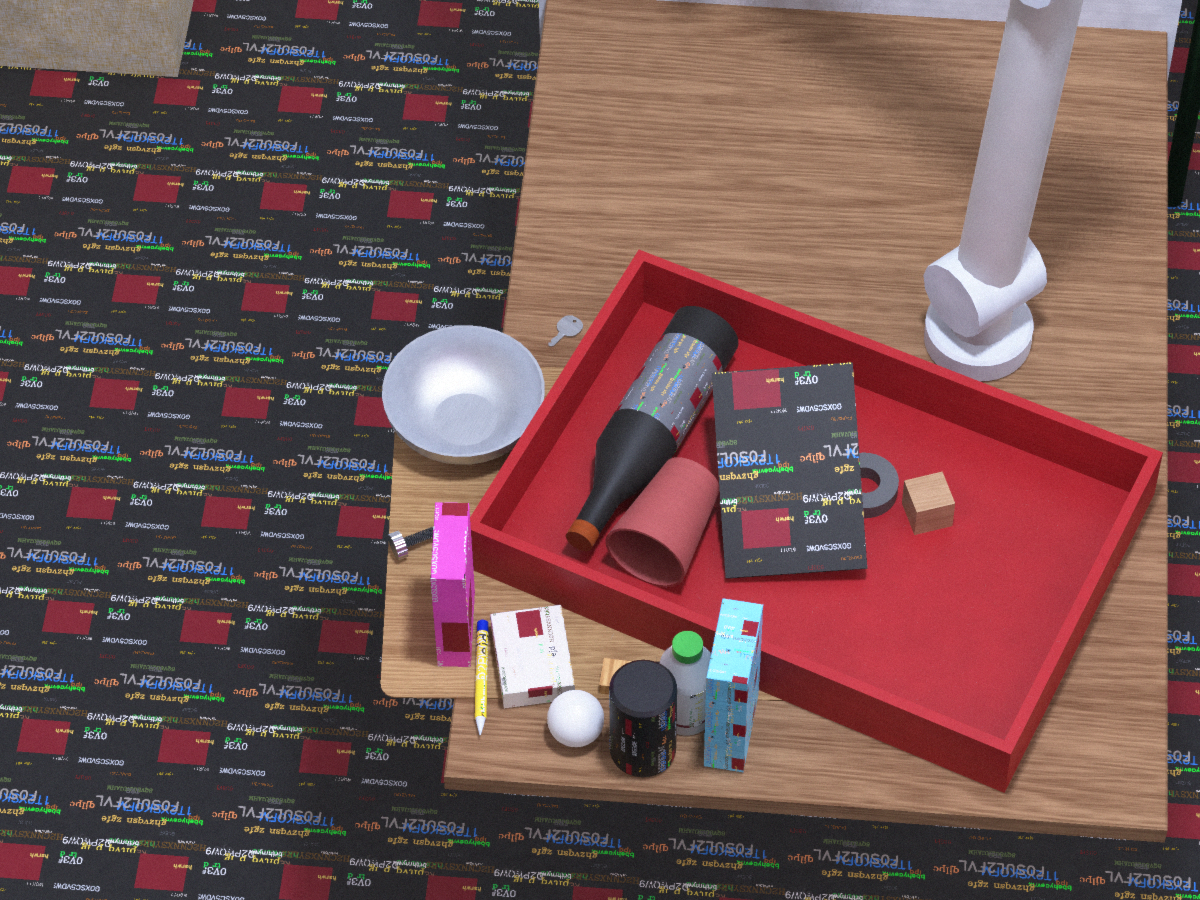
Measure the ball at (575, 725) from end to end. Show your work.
Physical span ~ 5.5 cm
Edges: (575, 690), (575, 746)
Span in the image = 746 - 690 = 56 px
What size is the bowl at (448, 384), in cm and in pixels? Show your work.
Physical span ~ 15.6 cm
Edges: (399, 353), (523, 431)
Span in the image = sqrt((523 - 399)**2 + (431 - 353)**2) = 146 px
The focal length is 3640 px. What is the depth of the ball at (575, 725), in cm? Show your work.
Distance = focal length * physical span / span in the image = 3640 * 5.5 / 56 = 357.5 cm
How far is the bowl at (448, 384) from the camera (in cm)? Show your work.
Distance = focal length * physical span / span in the image = 3640 * 15.6 / 146 = 388.9 cm
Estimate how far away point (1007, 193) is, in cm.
364.2
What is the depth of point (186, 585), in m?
4.597
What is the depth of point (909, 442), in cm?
383.2
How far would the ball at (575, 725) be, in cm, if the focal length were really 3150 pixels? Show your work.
Distance = focal length * physical span / span in the image = 3150 * 5.5 / 56 = 309.4 cm
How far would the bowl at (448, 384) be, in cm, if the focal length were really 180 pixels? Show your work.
Distance = focal length * physical span / span in the image = 180 * 15.6 / 146 = 19.2 cm
